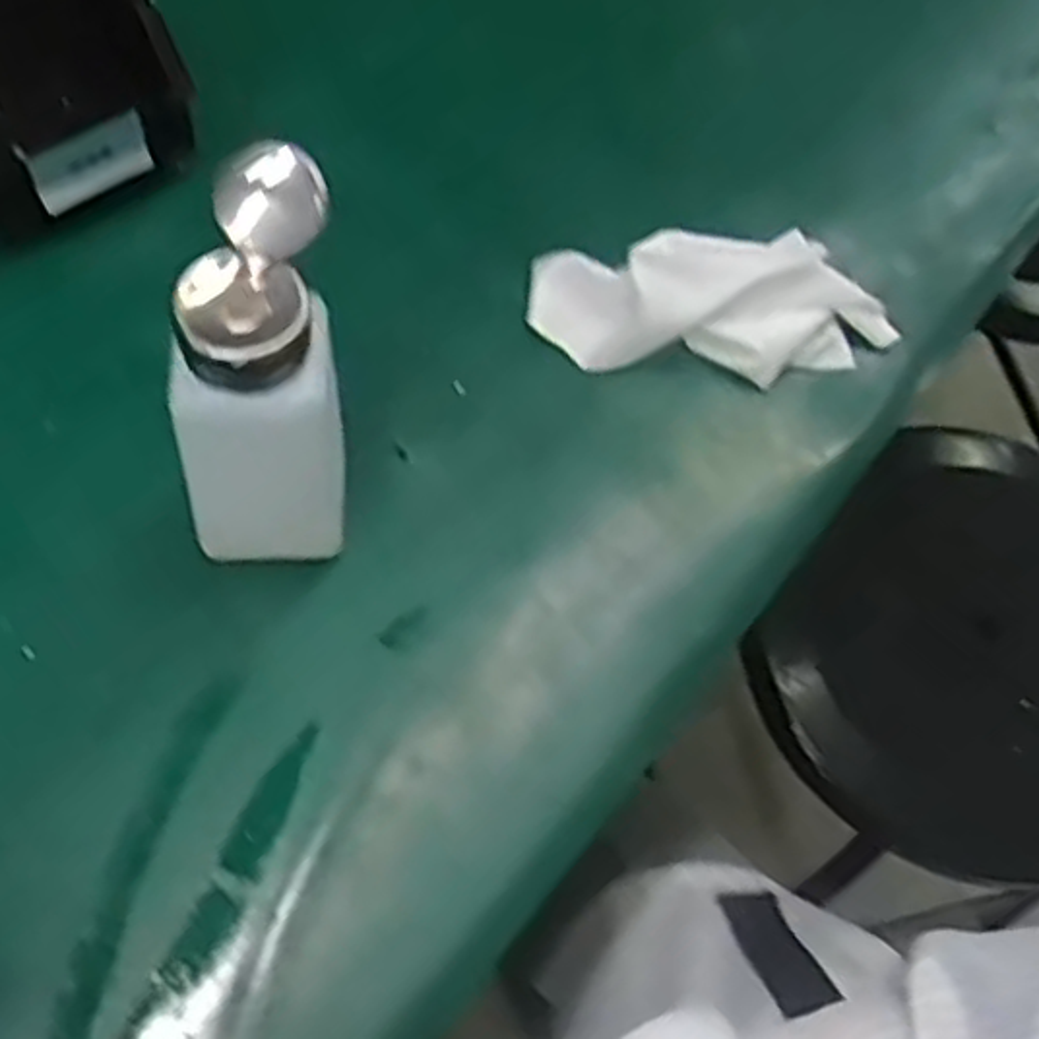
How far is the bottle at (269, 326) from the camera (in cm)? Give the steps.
Opposite edges: (242, 149), (269, 561)
Physical span ~ 13.7 cm
Apparent span = sqrt((269 - 242)**2 + (561 - 149)**2) = 413 px
Focal length ~ 1160 px
Distance = focal length * physical span / apparent span = 1160 * 13.7 / 413 = 38.5 cm
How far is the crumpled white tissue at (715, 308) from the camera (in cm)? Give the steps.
Opposite edges: (527, 313), (884, 306)
Physical span ~ 15.1 cm
Apparent span = sqrt((884 - 527)**2 + (313 - 306)**2) = 357 px
Distance = focal length * physical span / apparent span = 1160 * 15.1 / 357 = 49.1 cm
